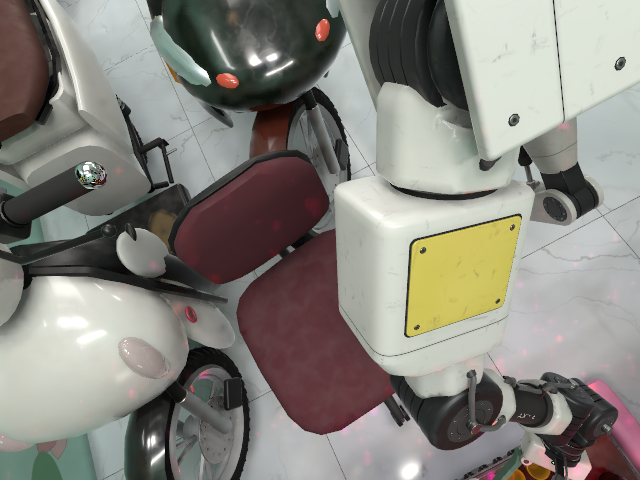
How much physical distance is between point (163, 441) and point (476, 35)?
986 millimetres

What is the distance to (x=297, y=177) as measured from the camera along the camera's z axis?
742 millimetres

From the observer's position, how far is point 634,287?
4.020 ft

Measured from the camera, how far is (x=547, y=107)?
21.3cm

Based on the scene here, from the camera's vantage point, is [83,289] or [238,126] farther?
[238,126]

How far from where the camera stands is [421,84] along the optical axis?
9.58 inches

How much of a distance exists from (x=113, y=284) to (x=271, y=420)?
2.703 ft

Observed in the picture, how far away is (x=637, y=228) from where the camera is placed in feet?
4.195

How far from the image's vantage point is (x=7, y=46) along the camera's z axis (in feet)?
2.985

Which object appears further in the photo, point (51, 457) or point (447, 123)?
point (51, 457)

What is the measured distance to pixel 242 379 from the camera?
4.415 ft

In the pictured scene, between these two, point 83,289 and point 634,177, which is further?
point 634,177

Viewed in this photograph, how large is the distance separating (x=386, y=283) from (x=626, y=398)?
130.3 centimetres

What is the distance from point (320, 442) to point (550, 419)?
2.884 feet

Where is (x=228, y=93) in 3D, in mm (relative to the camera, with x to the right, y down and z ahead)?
(-204, -326, 832)

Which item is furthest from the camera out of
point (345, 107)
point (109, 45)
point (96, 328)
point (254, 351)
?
point (109, 45)

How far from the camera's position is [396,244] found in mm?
272

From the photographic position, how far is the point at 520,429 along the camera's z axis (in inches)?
45.61

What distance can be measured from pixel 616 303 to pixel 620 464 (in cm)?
48.6

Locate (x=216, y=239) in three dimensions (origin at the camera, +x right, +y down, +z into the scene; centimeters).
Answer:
(-20.5, -0.1, 73.9)

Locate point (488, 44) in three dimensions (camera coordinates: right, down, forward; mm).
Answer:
(85, -99, 189)

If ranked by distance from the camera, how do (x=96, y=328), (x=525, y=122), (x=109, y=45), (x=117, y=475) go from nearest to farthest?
(x=525, y=122) < (x=96, y=328) < (x=117, y=475) < (x=109, y=45)

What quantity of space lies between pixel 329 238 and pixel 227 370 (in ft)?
1.954
